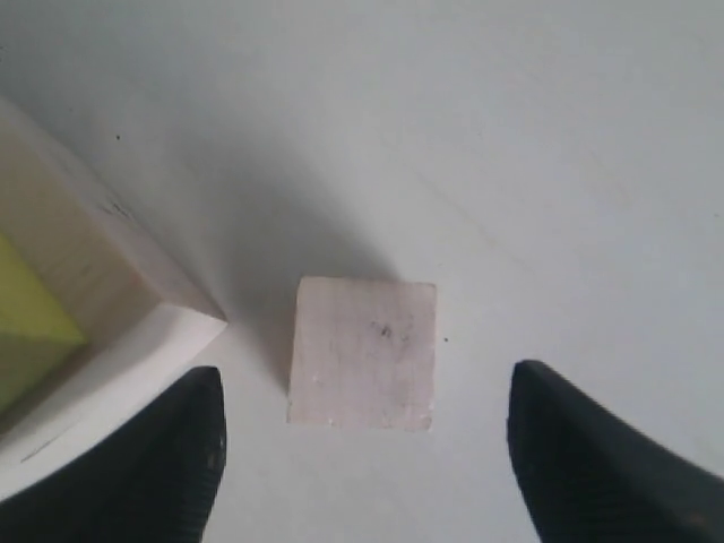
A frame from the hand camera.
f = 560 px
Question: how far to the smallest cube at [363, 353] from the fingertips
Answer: approximately 2.8 cm

